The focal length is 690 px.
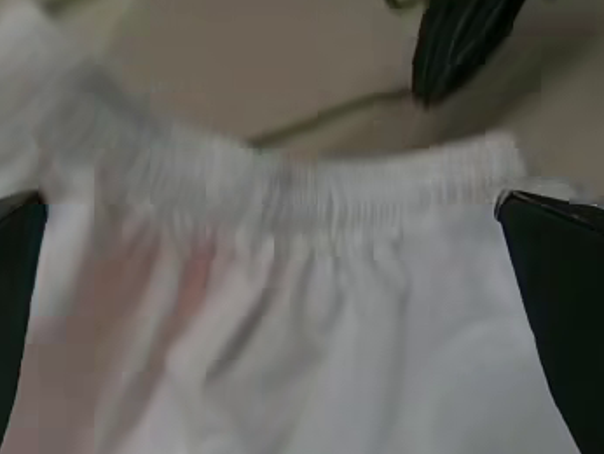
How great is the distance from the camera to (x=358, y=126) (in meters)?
0.37

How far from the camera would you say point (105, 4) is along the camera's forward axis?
0.53m

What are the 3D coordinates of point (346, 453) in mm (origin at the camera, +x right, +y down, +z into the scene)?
(14, 77, 244)

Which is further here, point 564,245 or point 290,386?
point 290,386

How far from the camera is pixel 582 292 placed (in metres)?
0.09

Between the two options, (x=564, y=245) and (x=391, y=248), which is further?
(x=391, y=248)

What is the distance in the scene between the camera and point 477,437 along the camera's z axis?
0.799ft

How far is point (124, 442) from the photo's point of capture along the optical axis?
0.25 metres

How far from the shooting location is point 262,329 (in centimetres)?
28.0

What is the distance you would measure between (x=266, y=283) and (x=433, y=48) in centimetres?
12.0

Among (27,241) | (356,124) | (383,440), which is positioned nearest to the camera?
(27,241)

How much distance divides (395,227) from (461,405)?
89 mm

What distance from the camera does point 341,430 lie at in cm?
25.0

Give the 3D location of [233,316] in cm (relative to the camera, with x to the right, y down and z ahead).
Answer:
(-2.9, 3.7, 28.4)

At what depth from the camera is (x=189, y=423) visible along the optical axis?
0.25 meters

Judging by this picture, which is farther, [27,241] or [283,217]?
[283,217]

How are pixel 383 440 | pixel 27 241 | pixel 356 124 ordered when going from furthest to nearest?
pixel 356 124
pixel 383 440
pixel 27 241

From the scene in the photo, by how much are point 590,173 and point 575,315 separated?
9.84 inches

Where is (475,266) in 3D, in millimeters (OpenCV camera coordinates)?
(69, 16, 294)

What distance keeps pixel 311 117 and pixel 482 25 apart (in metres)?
0.12

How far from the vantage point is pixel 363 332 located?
27.8 centimetres

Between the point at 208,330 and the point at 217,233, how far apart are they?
0.193 feet

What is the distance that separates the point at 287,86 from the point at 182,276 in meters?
0.15
